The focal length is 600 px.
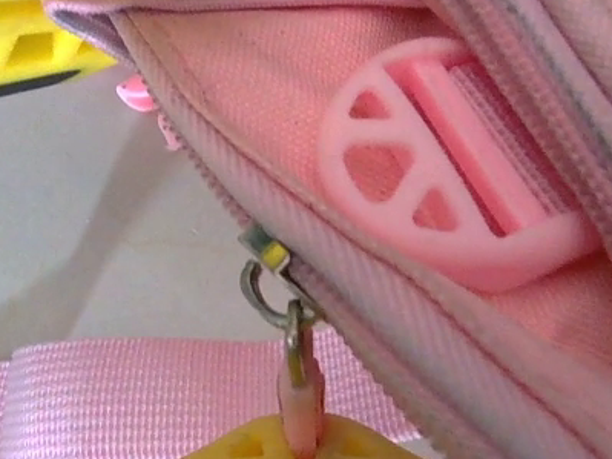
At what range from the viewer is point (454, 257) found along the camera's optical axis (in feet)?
0.21

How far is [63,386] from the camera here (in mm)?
144

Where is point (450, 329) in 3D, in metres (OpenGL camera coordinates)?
(0.014, -0.010, -0.059)

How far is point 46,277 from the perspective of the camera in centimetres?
15.8

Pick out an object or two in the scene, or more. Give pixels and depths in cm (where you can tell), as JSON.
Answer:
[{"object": "metal slider", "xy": [272, 261]}, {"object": "loose pink strap", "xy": [164, 399], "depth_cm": 13.9}]

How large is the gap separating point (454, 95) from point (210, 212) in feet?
0.32

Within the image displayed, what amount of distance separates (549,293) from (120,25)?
0.204 ft

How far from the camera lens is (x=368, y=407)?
13.2 cm

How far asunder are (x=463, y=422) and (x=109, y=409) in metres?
0.10

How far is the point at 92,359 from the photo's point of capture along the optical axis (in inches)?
5.73

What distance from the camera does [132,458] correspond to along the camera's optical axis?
0.440 ft

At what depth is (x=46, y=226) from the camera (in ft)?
0.54

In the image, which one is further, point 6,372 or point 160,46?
point 6,372

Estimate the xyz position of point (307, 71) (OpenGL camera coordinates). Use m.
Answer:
(0.000, 0.020, -0.077)

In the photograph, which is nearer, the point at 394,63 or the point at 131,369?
the point at 394,63

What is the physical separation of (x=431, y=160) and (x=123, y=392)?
0.337ft

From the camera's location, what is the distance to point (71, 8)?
0.07 meters
